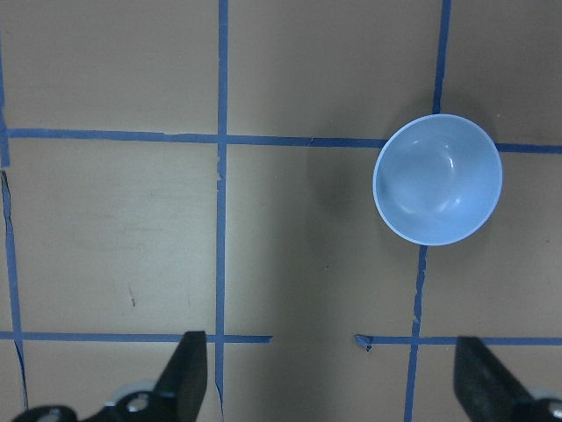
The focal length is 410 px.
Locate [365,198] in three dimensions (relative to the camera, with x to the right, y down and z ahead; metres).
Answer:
(0.096, -0.017, 0.475)

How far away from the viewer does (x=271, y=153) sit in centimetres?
46.0

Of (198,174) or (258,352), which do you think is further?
(258,352)

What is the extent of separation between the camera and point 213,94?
1.466 ft

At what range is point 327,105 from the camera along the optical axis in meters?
0.454

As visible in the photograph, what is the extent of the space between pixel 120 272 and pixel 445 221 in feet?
1.240

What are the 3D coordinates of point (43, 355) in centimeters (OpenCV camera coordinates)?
(-29.2, 17.4, 49.4)

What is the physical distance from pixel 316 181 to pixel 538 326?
33.7 cm

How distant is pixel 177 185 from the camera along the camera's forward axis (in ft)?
1.518

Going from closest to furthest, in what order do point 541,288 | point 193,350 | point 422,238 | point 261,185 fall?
1. point 193,350
2. point 422,238
3. point 261,185
4. point 541,288

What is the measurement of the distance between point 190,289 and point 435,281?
0.967 ft

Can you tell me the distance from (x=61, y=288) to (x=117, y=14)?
315 mm

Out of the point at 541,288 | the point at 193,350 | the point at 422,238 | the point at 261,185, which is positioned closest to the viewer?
the point at 193,350

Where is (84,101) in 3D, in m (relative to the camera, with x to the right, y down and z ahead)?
(-0.217, -0.121, 0.444)

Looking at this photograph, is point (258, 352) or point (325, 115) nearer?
point (325, 115)

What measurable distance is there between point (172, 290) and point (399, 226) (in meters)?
0.272

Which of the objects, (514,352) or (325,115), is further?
(514,352)

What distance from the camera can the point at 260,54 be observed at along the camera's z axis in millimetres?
442

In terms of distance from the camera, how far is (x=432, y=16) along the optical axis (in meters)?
0.441

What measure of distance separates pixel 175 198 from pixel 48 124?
0.158 m

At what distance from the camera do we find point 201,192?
1.525ft

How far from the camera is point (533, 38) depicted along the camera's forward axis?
44.9 centimetres

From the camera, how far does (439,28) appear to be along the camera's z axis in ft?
1.457
